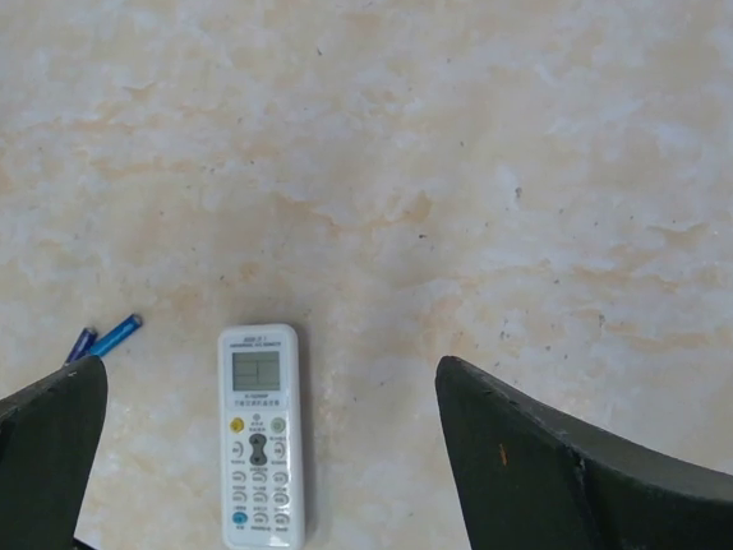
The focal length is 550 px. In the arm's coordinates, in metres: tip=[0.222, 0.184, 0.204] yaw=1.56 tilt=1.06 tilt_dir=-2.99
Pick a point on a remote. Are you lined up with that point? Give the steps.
Remote: at (256, 347)
Going straight down, the gripper lands at: (361, 374)
Error right in the picture ≈ -0.059 m
Error up in the picture ≈ 0.015 m
Picture right, in the arm's axes = (cos(yaw), sin(yaw)) = (cos(1.56), sin(1.56)) = (0.011, 1.000)
Picture up, in the arm's axes = (-sin(yaw), cos(yaw)) = (-1.000, 0.011)
Move = error right × picture right + error up × picture up = -0.059 × (0.011, 1.000) + 0.015 × (-1.000, 0.011) = (-0.016, -0.059) m
New position = tip + move = (0.222, 0.184) + (-0.016, -0.059) = (0.206, 0.125) m
Length of the move = √((-0.016)² + (-0.059)²) = 0.061 m
Lined up (within 0.02 m)? 0.061 ≥ 0.02, so no
